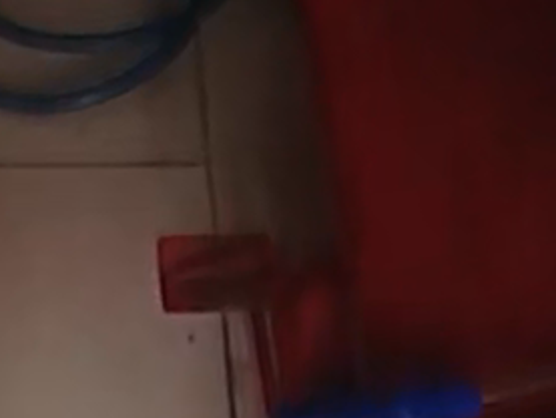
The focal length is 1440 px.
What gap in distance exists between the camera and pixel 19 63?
2.968 ft

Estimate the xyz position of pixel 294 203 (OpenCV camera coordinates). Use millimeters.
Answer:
(9, -3, 847)

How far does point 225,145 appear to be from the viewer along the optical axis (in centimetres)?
89.0

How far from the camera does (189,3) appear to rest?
0.90 metres

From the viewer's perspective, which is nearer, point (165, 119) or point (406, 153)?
point (406, 153)

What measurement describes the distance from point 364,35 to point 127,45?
0.493 ft

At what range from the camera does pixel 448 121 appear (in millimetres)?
805

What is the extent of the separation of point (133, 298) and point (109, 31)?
0.17m

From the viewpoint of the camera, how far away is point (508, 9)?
2.612ft

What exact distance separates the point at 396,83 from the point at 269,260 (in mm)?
148

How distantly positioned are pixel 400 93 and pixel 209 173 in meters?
0.14

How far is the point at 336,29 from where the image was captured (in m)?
0.86

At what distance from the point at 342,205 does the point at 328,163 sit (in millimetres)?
38

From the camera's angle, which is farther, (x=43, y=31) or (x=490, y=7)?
(x=43, y=31)

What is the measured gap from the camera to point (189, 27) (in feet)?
2.98

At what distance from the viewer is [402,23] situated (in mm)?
833

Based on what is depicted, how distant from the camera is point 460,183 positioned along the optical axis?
785 millimetres

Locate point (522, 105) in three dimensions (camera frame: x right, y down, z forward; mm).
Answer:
(130, -55, 788)

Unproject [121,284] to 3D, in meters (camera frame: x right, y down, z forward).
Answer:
(-0.094, 0.045, 0.861)

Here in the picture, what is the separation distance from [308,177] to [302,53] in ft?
0.26

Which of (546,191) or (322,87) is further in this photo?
(322,87)
